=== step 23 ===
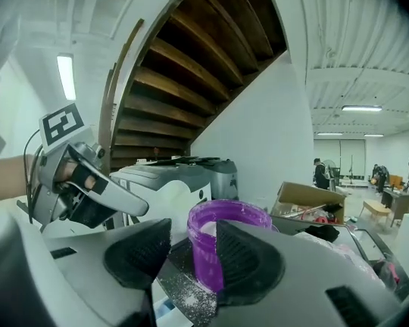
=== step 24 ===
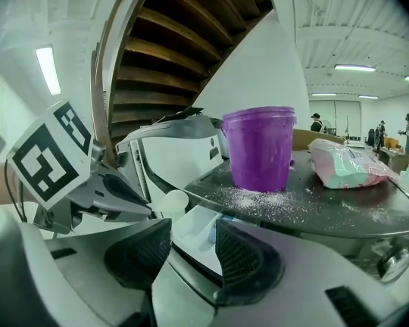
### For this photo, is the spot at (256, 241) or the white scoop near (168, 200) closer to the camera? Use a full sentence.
Checking the spot at (256, 241) against the white scoop near (168, 200), the one with less depth is the spot at (256, 241).

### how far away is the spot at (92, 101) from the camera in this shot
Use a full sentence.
From where the picture was taken, the spot at (92, 101) is about 0.87 meters away.

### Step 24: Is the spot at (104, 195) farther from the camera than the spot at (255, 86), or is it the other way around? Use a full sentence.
Out of the spot at (104, 195) and the spot at (255, 86), the one further from the camera is the spot at (255, 86).

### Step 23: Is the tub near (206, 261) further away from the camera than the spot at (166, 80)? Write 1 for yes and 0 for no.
0

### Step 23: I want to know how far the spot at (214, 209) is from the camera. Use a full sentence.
The spot at (214, 209) is at a depth of 0.30 meters.

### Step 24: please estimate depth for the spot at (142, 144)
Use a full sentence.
The distance from the camera to the spot at (142, 144) is 0.53 meters.

